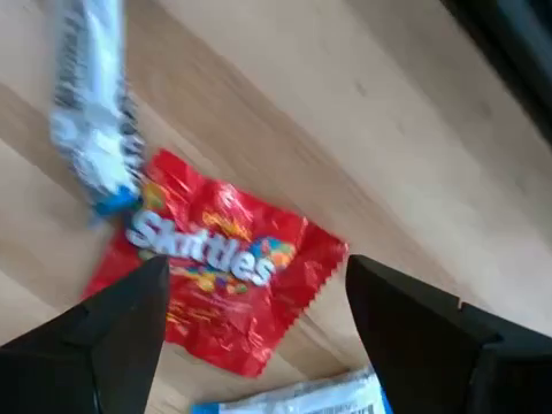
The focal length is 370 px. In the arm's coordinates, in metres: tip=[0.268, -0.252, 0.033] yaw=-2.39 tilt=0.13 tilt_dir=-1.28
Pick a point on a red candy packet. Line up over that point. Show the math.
Red candy packet: pixel (255, 259)
Where the gripper would land: (249, 230)
Error right in the image ≈ 0.003 m
Error up in the image ≈ -0.011 m
Image right, in the arm's axes = (cos(yaw), sin(yaw)) = (cos(-2.39), sin(-2.39)) = (-0.731, -0.683)
Image up, in the arm's axes = (-sin(yaw), cos(yaw)) = (0.683, -0.731)
Move = error right × image right + error up × image up = 0.003 × (-0.731, -0.683) + (-0.011) × (0.683, -0.731) = (-0.010, 0.006) m
Target = tip + move = (0.268, -0.252) + (-0.010, 0.006) = (0.258, -0.246) m
Distance to move = √((-0.010)² + 0.006²) = 0.012 m
Lined up before the move (within 0.02 m)? 0.012 < 0.02, so yes
